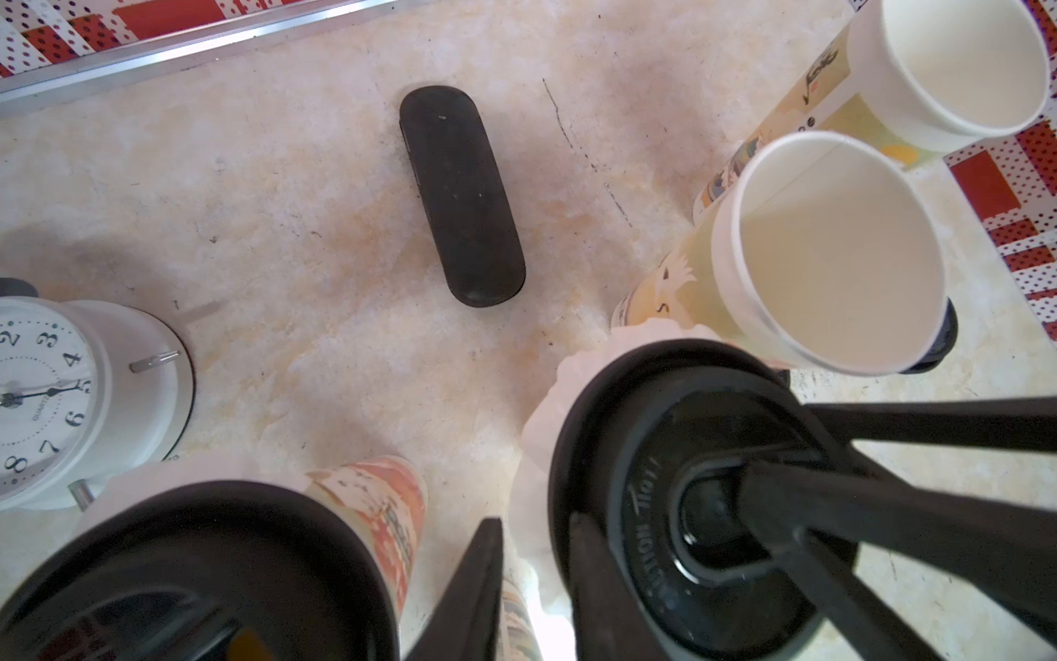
[INFO] 3D distance between the leak-proof paper at x=544, y=413 and the black oblong case at x=460, y=195: 19 centimetres
[INFO] gripper opening for the black oblong case: 6 centimetres
[INFO] the black oblong case tip-to-tip length: 16 centimetres
[INFO] foreground pick, the leak-proof paper vs the black oblong case: the leak-proof paper
[INFO] the black lid depth (from camera): 9 centimetres
